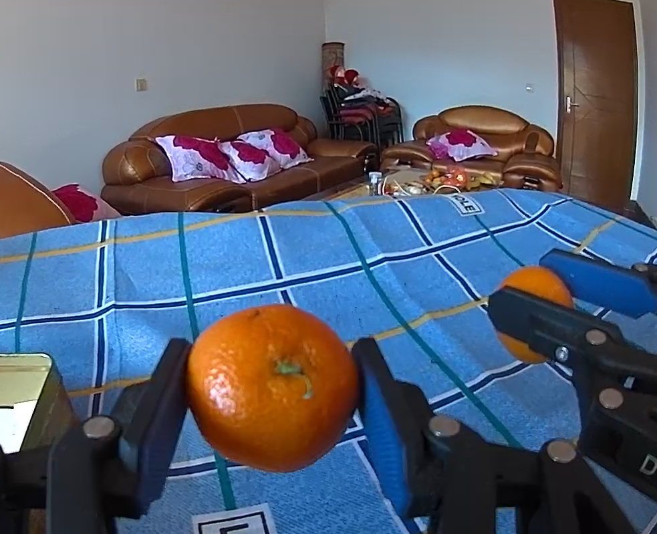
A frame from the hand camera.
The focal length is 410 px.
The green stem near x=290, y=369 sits 0.09 metres from the camera.
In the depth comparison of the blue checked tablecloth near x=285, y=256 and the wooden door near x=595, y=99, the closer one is the blue checked tablecloth.
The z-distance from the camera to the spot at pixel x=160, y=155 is 2.30 metres.
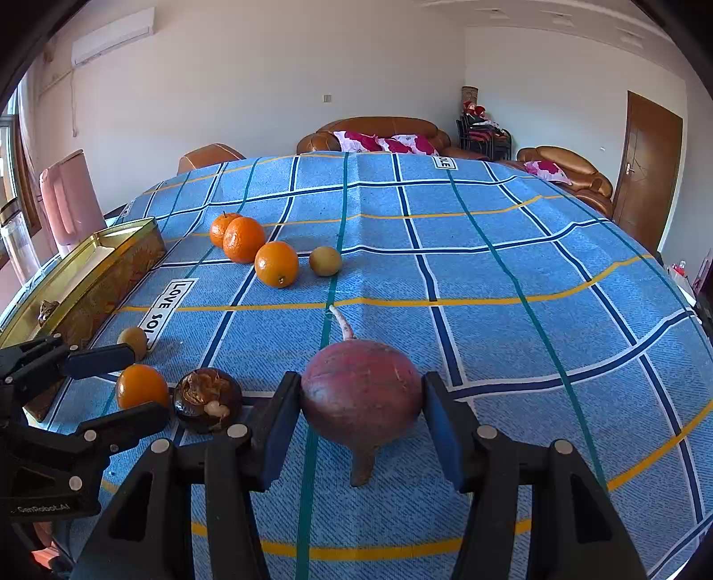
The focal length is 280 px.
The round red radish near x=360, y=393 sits 0.09 metres from the camera.
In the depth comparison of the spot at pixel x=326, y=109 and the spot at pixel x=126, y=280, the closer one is the spot at pixel x=126, y=280.
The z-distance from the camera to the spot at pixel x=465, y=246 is 0.26 metres.
